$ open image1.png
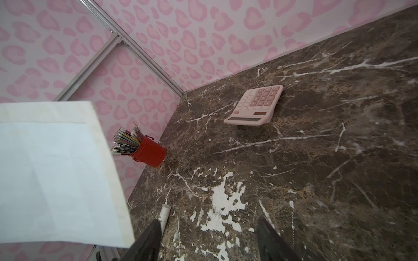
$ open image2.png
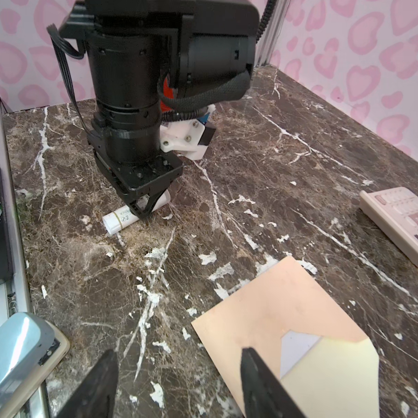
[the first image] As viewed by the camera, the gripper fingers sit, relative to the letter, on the right.
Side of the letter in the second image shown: right.
